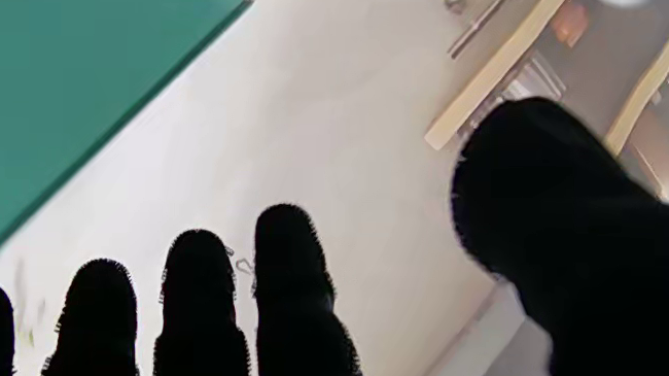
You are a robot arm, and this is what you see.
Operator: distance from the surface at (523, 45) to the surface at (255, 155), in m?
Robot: 0.400 m.
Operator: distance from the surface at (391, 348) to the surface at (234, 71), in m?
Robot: 0.394 m.
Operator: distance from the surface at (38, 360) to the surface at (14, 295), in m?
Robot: 0.075 m.
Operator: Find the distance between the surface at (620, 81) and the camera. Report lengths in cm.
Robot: 90.6 cm.
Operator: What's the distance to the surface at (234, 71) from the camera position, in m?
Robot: 0.658 m.
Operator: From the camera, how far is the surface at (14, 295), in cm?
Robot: 53.4 cm.
